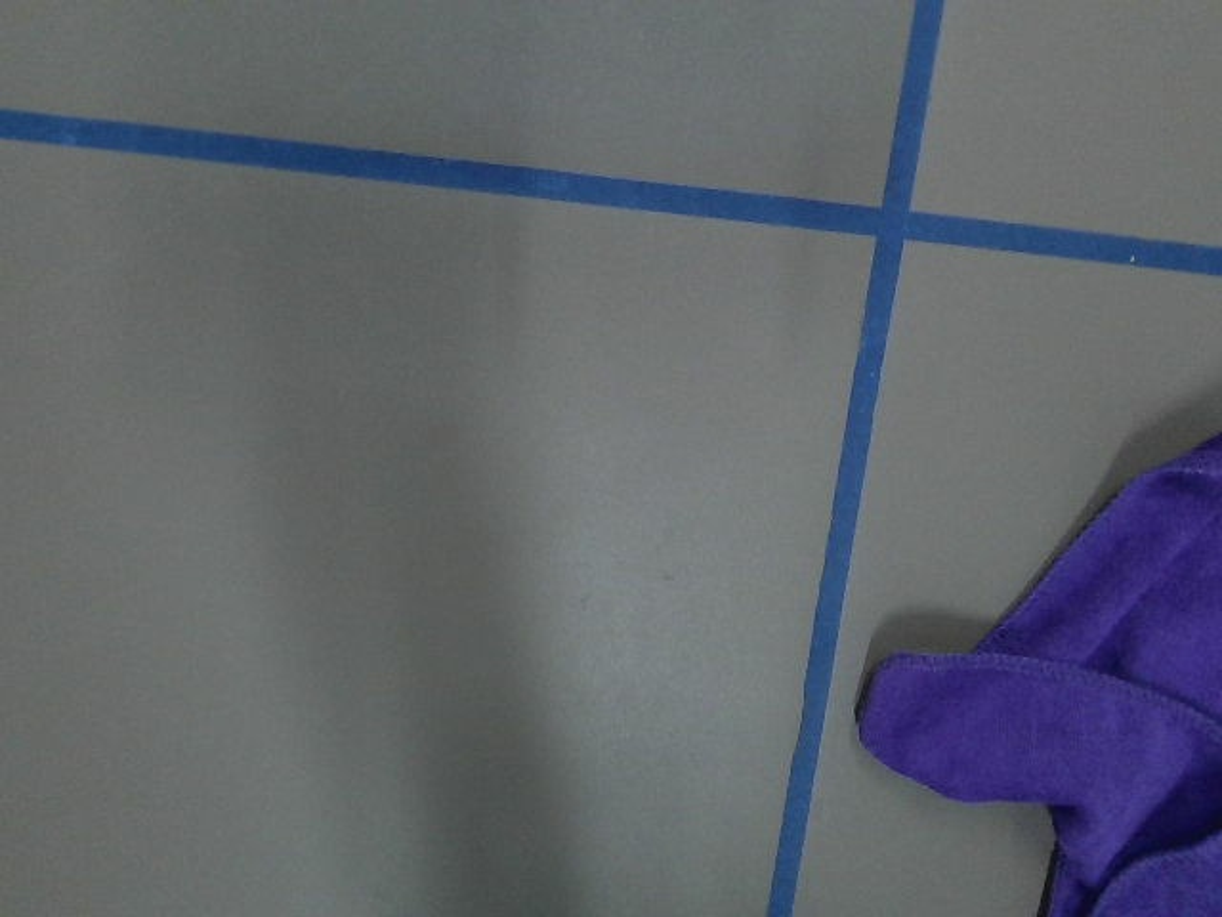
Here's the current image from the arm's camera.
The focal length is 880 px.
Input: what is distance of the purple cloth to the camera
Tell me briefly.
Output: The purple cloth appears at a camera distance of 0.326 metres.
